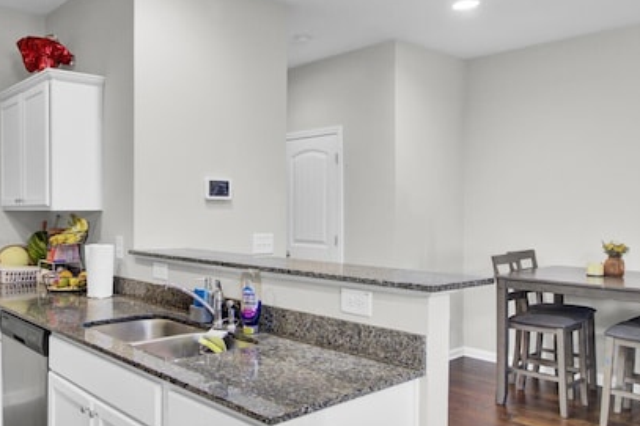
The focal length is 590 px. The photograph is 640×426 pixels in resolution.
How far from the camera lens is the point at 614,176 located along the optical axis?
4733 mm

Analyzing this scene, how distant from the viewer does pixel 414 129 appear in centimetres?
498

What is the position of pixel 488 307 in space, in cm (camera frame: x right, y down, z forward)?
(144, 82, 533)

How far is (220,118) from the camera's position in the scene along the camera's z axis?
3485 millimetres

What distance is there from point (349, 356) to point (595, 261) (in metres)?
3.43

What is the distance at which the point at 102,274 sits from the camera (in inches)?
121

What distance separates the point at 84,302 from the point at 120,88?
1179mm

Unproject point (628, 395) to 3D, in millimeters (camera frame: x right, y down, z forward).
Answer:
(1808, 1085, 3742)

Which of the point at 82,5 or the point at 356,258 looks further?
the point at 356,258

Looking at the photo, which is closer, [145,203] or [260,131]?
[145,203]

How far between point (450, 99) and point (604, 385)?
2.63 meters

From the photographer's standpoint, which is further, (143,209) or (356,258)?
(356,258)

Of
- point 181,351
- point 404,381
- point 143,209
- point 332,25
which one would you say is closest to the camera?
point 404,381

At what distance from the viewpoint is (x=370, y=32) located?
4.60 metres

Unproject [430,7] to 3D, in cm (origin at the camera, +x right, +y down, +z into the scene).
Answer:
(72, -137, 410)

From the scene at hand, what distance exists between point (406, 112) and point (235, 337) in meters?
3.11

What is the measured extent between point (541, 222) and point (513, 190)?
0.35m

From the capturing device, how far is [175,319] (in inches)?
100

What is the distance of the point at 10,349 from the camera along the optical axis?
258cm

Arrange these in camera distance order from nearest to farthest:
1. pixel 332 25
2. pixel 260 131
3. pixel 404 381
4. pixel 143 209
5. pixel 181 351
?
pixel 404 381, pixel 181 351, pixel 143 209, pixel 260 131, pixel 332 25

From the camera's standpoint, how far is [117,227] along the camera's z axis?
323cm

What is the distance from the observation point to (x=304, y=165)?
5506 mm

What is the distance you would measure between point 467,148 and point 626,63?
53.2 inches
